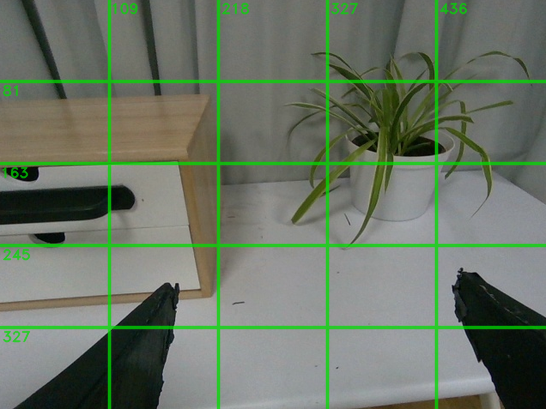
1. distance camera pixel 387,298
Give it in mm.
448
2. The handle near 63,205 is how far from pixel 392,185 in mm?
466
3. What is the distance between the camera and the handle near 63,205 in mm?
344
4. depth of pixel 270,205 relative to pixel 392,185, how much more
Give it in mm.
104
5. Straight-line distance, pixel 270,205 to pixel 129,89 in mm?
333
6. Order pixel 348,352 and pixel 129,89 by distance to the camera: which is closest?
pixel 348,352
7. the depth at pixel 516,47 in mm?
609
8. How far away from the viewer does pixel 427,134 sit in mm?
600
